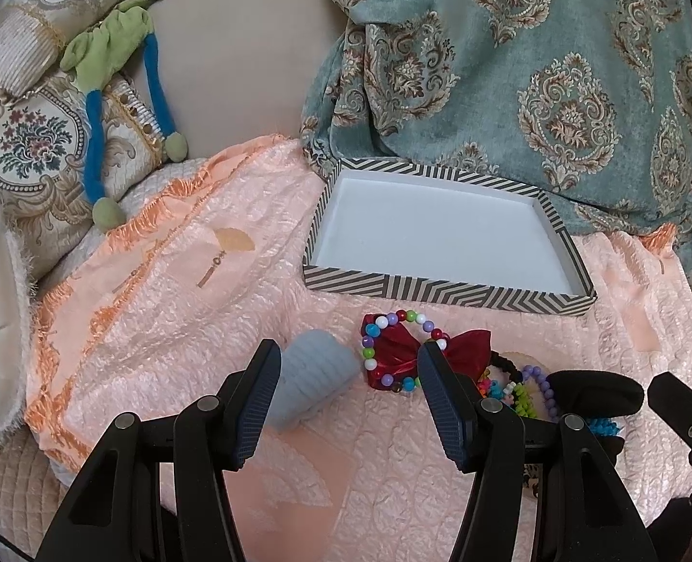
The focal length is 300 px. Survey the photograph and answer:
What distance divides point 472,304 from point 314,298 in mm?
159

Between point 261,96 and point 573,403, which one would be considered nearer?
point 573,403

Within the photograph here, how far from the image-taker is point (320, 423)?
206mm

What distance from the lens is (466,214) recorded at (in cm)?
38.9

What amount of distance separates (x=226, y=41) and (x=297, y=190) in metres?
0.407

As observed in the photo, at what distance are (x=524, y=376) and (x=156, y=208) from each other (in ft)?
1.719

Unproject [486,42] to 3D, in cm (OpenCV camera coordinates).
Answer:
(22.2, -37.7, 31.8)

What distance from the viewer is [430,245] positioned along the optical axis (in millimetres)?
346

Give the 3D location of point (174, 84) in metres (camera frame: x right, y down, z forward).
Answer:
(-0.415, -0.471, 0.513)

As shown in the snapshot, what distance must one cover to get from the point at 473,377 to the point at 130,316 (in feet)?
1.160

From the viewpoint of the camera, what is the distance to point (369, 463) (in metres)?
0.185

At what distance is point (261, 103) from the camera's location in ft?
1.732

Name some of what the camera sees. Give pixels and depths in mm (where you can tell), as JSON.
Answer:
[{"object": "striped box", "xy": [448, 294], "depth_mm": 275}, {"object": "green-and-blue soft toy", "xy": [105, 58]}, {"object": "coloured bead bracelet", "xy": [400, 352]}, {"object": "grey knitted roll", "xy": [313, 376], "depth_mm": 199}]

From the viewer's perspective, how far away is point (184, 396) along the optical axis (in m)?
0.197

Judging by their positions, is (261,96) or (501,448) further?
(261,96)

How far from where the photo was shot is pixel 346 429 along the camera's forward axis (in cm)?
20.4

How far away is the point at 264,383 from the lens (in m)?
0.097

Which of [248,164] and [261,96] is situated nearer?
[248,164]
